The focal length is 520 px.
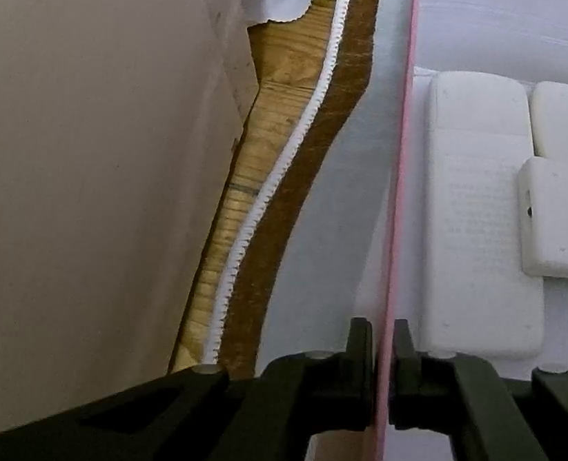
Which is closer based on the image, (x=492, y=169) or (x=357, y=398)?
(x=357, y=398)

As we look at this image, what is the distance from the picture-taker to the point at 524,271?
207mm

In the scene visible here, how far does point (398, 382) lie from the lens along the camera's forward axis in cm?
9.8

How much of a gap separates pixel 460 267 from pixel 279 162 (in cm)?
10.9

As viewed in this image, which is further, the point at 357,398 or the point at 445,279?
the point at 445,279

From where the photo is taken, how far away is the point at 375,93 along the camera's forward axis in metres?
0.26

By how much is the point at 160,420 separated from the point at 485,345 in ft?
0.54

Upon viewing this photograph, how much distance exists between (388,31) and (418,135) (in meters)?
0.07

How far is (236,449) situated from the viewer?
0.224ft

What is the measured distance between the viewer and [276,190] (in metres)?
0.26

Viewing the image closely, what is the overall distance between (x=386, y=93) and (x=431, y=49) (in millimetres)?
34

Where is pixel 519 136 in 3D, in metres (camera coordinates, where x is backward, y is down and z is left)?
(-0.230, -0.046, -0.114)

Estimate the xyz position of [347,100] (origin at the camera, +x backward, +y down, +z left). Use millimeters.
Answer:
(-265, -68, -32)

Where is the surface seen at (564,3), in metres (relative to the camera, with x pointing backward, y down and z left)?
(-0.197, -0.107, -0.127)

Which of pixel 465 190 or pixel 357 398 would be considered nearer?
pixel 357 398

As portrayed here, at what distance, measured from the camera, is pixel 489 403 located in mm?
75

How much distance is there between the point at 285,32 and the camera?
0.31m

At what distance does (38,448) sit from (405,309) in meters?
0.17

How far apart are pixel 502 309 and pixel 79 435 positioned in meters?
0.18

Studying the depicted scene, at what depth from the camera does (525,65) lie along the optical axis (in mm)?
239

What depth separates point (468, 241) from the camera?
0.713ft
